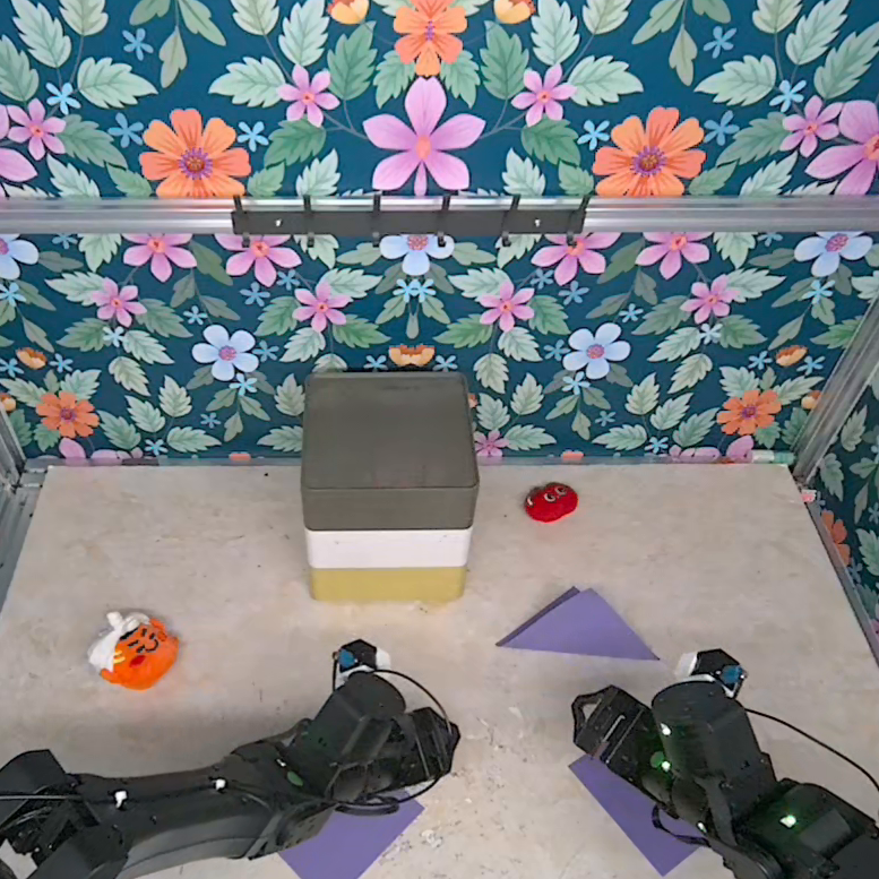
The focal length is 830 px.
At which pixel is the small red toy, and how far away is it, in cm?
(549, 503), 113.8 cm
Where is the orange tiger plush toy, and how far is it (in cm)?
(134, 651), 96.4 cm
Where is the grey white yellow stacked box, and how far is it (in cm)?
(391, 458), 118.9 cm
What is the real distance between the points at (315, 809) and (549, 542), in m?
0.595
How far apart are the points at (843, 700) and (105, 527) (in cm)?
97.0
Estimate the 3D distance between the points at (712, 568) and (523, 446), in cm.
31.9
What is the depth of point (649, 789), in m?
0.723
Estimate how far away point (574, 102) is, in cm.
86.6
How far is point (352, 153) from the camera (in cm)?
90.4
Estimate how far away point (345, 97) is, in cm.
86.3
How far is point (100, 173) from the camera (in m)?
0.925
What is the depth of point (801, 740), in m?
0.744
